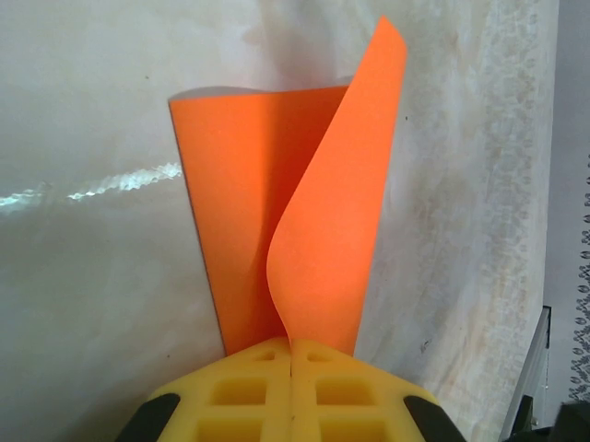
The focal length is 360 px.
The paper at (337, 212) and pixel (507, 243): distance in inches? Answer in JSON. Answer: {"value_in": 10.7}
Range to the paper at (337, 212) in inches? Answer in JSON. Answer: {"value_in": 4.2}
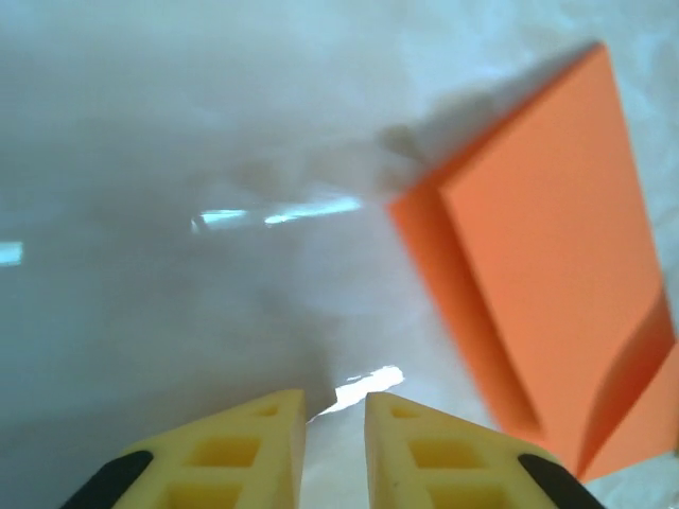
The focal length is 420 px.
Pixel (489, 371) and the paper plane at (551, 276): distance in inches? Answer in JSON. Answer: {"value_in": 1.4}
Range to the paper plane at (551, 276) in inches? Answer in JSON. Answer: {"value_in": 5.1}
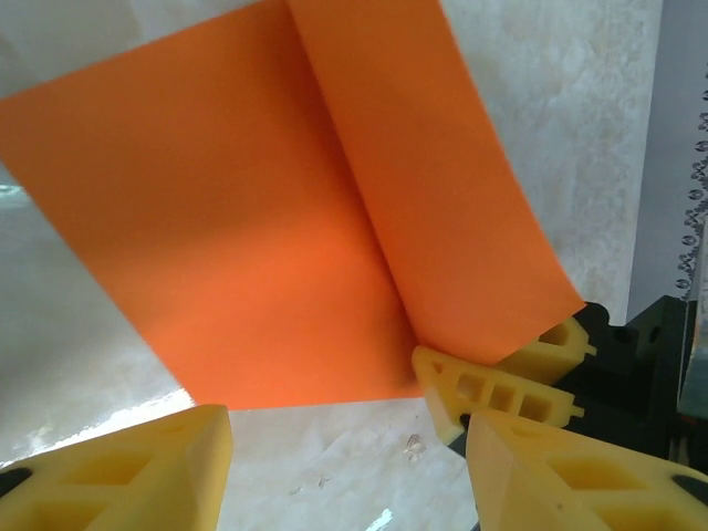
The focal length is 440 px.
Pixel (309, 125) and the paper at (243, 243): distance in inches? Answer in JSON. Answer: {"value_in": 1.8}
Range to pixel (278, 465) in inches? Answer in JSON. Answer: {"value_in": 6.3}
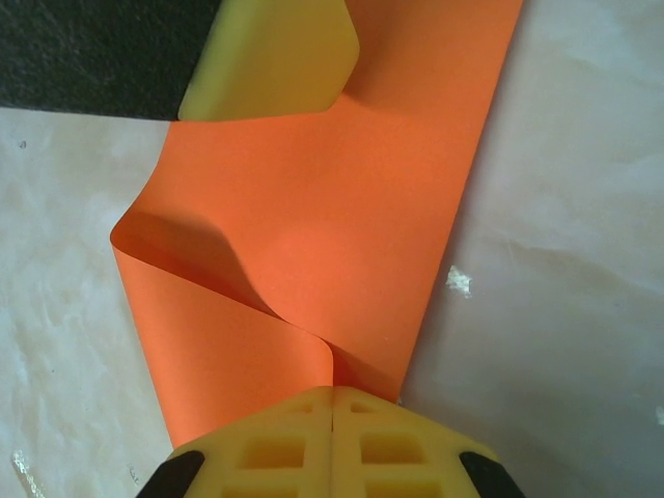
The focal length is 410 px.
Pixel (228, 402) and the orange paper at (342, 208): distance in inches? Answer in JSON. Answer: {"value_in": 2.3}
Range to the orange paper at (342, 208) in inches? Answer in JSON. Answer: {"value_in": 4.0}
